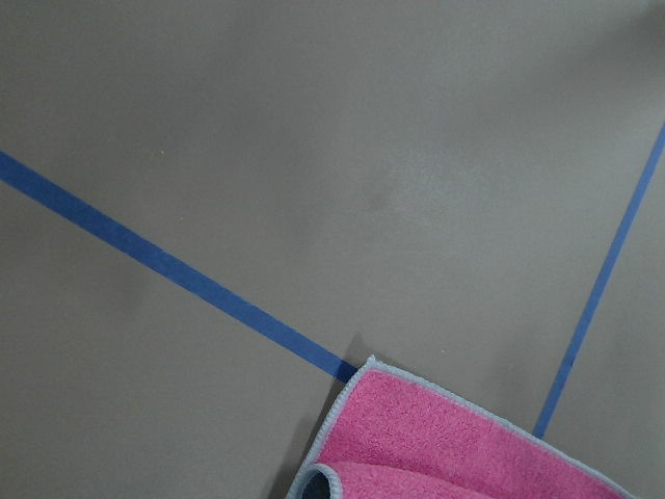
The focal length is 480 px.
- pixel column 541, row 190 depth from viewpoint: 31.2 cm
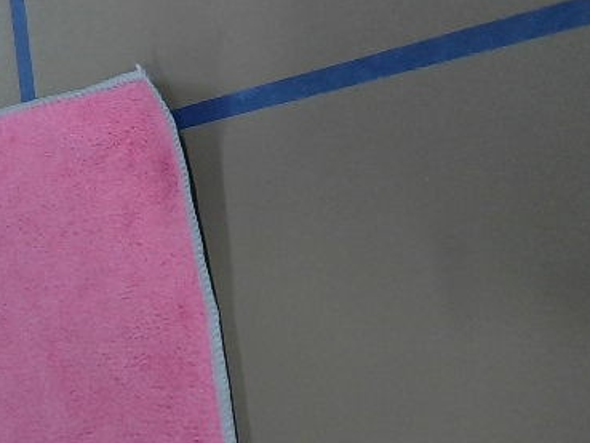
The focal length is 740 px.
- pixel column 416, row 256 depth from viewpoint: 28.6 cm
